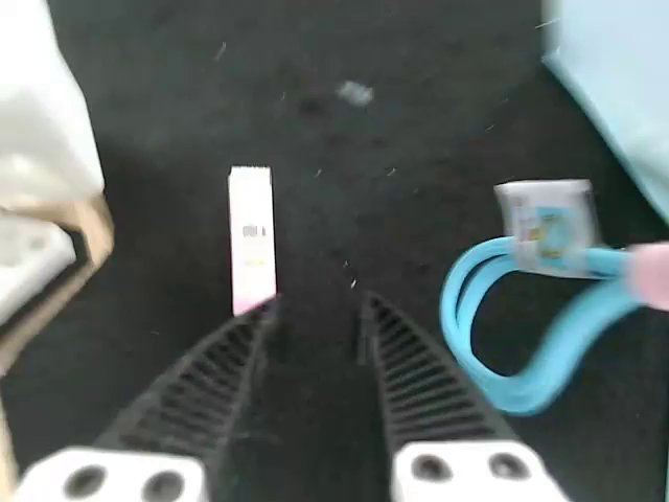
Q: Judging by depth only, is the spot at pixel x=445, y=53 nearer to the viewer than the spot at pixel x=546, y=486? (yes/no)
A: No.
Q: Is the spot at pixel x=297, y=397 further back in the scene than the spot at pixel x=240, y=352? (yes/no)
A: Yes.
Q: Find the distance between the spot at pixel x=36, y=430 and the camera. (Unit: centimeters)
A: Approximately 16.7 centimetres.
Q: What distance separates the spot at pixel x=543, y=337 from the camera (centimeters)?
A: Approximately 21.2 centimetres.
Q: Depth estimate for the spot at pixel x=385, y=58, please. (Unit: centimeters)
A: Approximately 23.6 centimetres.
